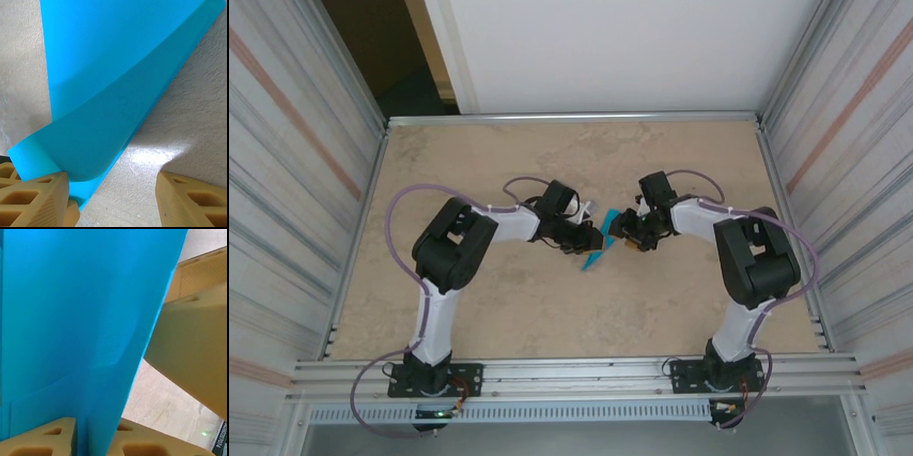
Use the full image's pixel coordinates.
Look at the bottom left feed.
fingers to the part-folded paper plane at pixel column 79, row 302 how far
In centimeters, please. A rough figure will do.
4 cm.
